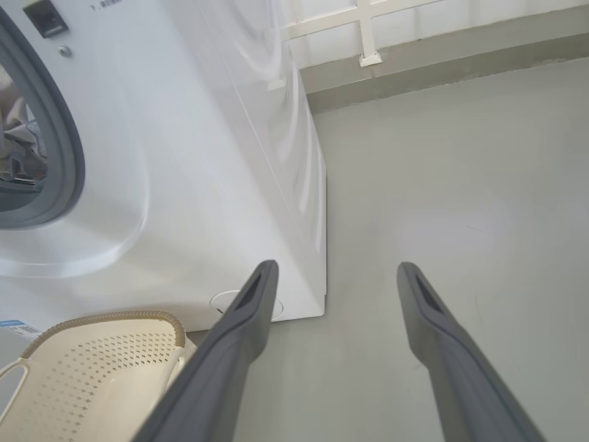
Q1. Along the viewing direction, how far away is the surface at (140, 205), in cm? Use a full sentence.
A1. In camera coordinates, the surface at (140, 205) has a depth of 33.5 cm.

Q2. Check which of the surface at (518, 89) and the surface at (509, 155) is farther from the camera. Use a full sentence.
A2. As for the surface at (518, 89) and the surface at (509, 155), the farther away is the surface at (518, 89).

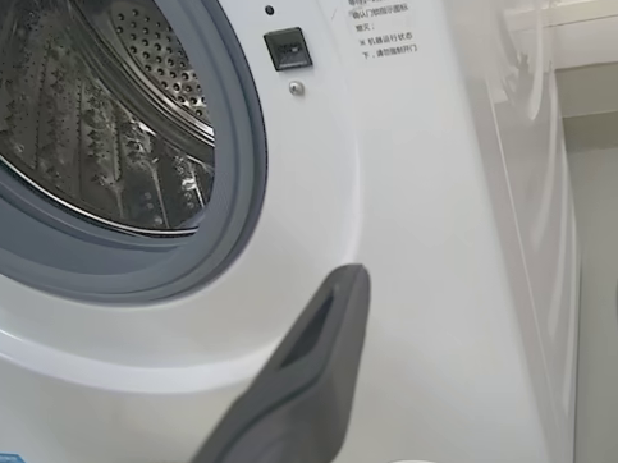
Q3. Along the viewing direction, how far away is the surface at (605, 69), in cm? Use a full sentence.
A3. In camera coordinates, the surface at (605, 69) has a depth of 108.9 cm.

Q4. Check which of the surface at (523, 212) and the surface at (605, 99) is farther from the camera. Use a full sentence.
A4. As for the surface at (523, 212) and the surface at (605, 99), the farther away is the surface at (605, 99).

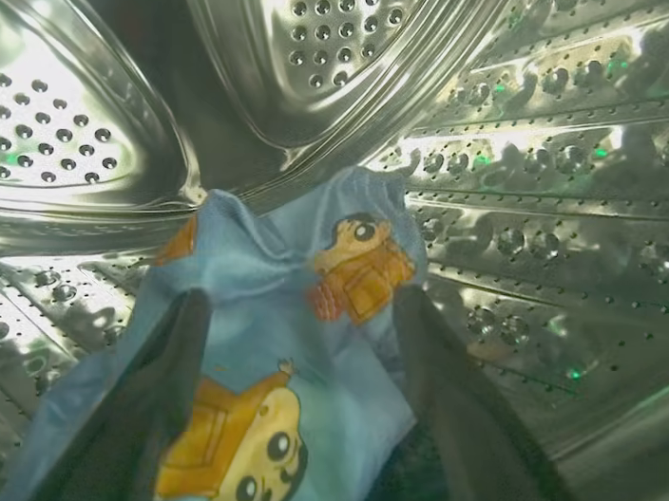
Q5. Along the viewing direction, how far away is the surface at (496, 181), in cm? Use a full sentence.
A5. In camera coordinates, the surface at (496, 181) has a depth of 26.5 cm.

Q6. Check which of the surface at (45, 372) and the surface at (228, 163) is farther from the camera. Use a full sentence.
A6. As for the surface at (45, 372) and the surface at (228, 163), the farther away is the surface at (228, 163).

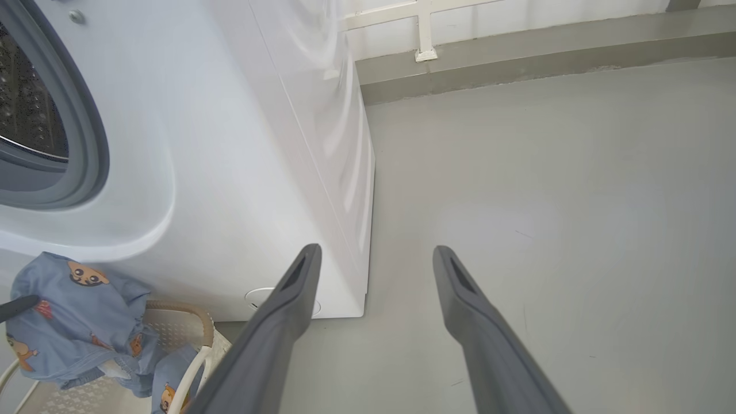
Q7. Along the viewing direction, how far away is the surface at (317, 135), in cm? Use a full sentence.
A7. In camera coordinates, the surface at (317, 135) has a depth of 28.7 cm.

Q8. Check which of the surface at (63, 52) and the surface at (421, 19) is farther from the camera. Use a full sentence.
A8. As for the surface at (63, 52) and the surface at (421, 19), the farther away is the surface at (421, 19).

